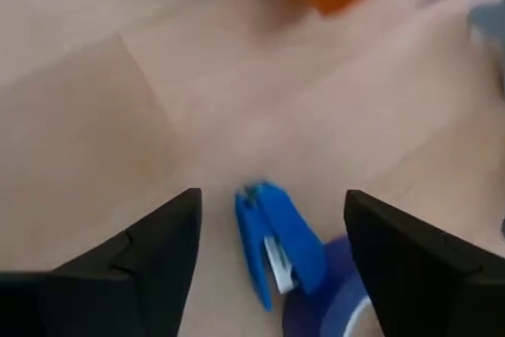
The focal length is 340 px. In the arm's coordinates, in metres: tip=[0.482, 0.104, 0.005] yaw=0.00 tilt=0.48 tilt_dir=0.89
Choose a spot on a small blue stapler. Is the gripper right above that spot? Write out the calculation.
Small blue stapler: at (273, 244)
Spot straight below the gripper: (279, 206)
Gap right in the image ≈ -0.002 m
Gap up in the image ≈ -0.012 m
Image right, in the arm's axes = (cos(yaw), sin(yaw)) = (cos(0.00), sin(0.00)) = (1.000, 0.000)
Image up, in the arm's axes = (-sin(yaw), cos(yaw)) = (0.000, 1.000)
Move = gap right × image right + gap up × image up = -0.002 × (1.000, 0.000) + (-0.012) × (0.000, 1.000) = (-0.002, -0.012) m
Target = tip + move = (0.482, 0.104) + (-0.002, -0.012) = (0.480, 0.092) m
Length of the move = √((-0.002)² + (-0.012)²) = 0.012 m
Lined up (within 0.02 m)? 0.012 < 0.02, so yes
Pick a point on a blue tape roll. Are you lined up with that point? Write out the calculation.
Blue tape roll: at (339, 292)
Spot straight below the gripper: (279, 206)
Gap right in the image ≈ 0.018 m
Gap up in the image ≈ -0.027 m
Image right, in the arm's axes = (cos(yaw), sin(yaw)) = (cos(0.00), sin(0.00)) = (1.000, 0.000)
Image up, in the arm's axes = (-sin(yaw), cos(yaw)) = (0.000, 1.000)
Move = gap right × image right + gap up × image up = 0.018 × (1.000, 0.000) + (-0.027) × (0.000, 1.000) = (0.018, -0.027) m
Target = tip + move = (0.482, 0.104) + (0.018, -0.027) = (0.500, 0.077) m
Length of the move = √(0.018² + (-0.027)²) = 0.032 m
Lined up (within 0.02 m)? 0.032 ≥ 0.02, so no
